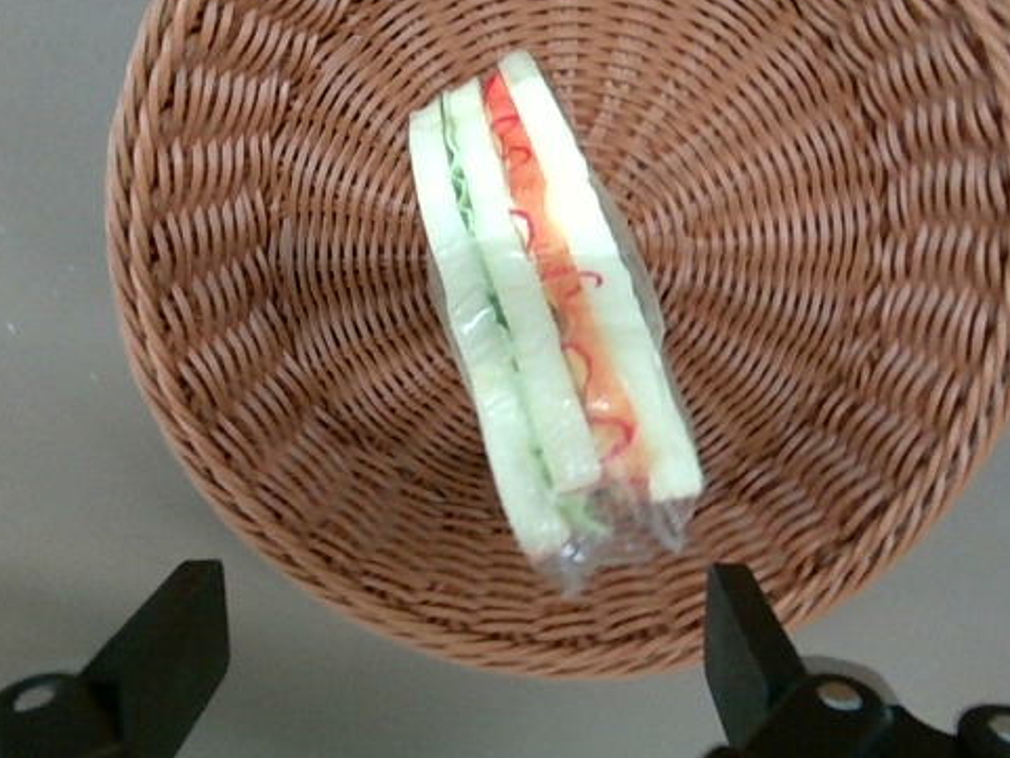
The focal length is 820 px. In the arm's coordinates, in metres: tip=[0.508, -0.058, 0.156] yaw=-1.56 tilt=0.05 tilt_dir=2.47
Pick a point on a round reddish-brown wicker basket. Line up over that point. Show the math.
Round reddish-brown wicker basket: pixel (843, 221)
Spot straight below the gripper: (510, 370)
Gap right in the image ≈ 0.119 m
Gap up in the image ≈ 0.058 m
Image right, in the arm's axes = (cos(yaw), sin(yaw)) = (cos(-1.56), sin(-1.56)) = (0.011, -1.000)
Image up, in the arm's axes = (-sin(yaw), cos(yaw)) = (1.000, 0.011)
Move = gap right × image right + gap up × image up = 0.119 × (0.011, -1.000) + 0.058 × (1.000, 0.011) = (0.059, -0.118) m
Target = tip + move = (0.508, -0.058) + (0.059, -0.118) = (0.567, -0.176) m
Distance to move = √(0.059² + (-0.118)²) = 0.132 m
Already lined up (within 0.02 m)? 0.132 ≥ 0.02, so no
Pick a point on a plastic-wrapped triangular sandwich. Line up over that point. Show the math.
Plastic-wrapped triangular sandwich: pixel (549, 316)
Spot straight below the gripper: (510, 370)
Gap right in the image ≈ 0.015 m
Gap up in the image ≈ 0.042 m
Image right, in the arm's axes = (cos(yaw), sin(yaw)) = (cos(-1.56), sin(-1.56)) = (0.011, -1.000)
Image up, in the arm's axes = (-sin(yaw), cos(yaw)) = (1.000, 0.011)
Move = gap right × image right + gap up × image up = 0.015 × (0.011, -1.000) + 0.042 × (1.000, 0.011) = (0.042, -0.015) m
Target = tip + move = (0.508, -0.058) + (0.042, -0.015) = (0.550, -0.073) m
Distance to move = √(0.042² + (-0.015)²) = 0.045 m
Already lined up (within 0.02 m)? 0.045 ≥ 0.02, so no
